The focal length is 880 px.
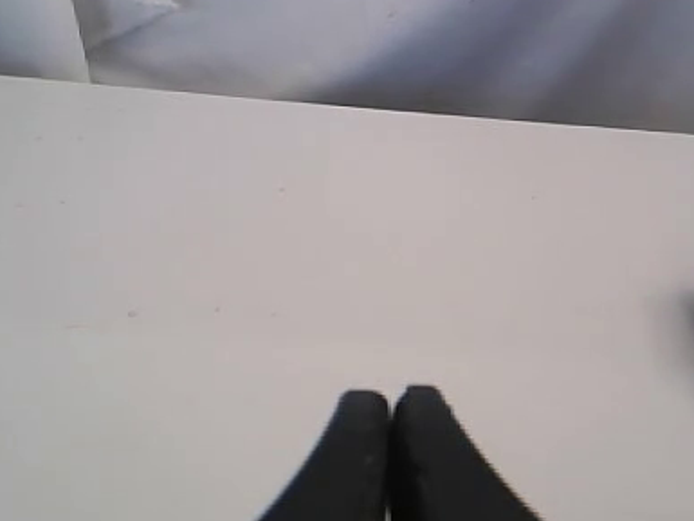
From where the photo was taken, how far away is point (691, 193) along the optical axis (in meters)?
0.59

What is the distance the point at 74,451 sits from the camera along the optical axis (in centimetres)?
38.0

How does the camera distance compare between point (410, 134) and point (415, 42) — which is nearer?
point (410, 134)

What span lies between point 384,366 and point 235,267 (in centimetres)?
11.6

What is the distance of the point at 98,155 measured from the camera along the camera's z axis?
60.7 centimetres

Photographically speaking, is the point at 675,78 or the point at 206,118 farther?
the point at 675,78

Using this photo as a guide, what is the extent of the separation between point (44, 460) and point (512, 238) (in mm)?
290

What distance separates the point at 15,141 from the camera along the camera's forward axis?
0.62 meters

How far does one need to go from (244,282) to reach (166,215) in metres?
0.09

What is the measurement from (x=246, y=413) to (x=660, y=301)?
9.27 inches

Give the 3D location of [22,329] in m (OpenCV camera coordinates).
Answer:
(-0.160, 0.034, 0.448)

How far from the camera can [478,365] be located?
432mm

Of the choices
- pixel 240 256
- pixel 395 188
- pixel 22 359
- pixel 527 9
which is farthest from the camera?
pixel 527 9

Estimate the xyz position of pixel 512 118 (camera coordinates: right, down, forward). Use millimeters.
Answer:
(164, -141, 869)

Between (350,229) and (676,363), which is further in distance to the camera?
(350,229)

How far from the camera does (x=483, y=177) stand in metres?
0.60

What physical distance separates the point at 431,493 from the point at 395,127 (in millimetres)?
592

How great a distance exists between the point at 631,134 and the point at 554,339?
0.28 meters

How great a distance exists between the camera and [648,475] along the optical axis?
14.75 inches

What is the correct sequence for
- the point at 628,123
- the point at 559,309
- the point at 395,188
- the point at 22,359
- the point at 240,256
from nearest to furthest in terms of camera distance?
the point at 22,359, the point at 559,309, the point at 240,256, the point at 395,188, the point at 628,123

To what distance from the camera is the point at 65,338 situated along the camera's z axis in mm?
443

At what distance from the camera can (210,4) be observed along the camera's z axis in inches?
33.48

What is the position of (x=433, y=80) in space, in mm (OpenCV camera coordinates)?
(83, -173, 847)
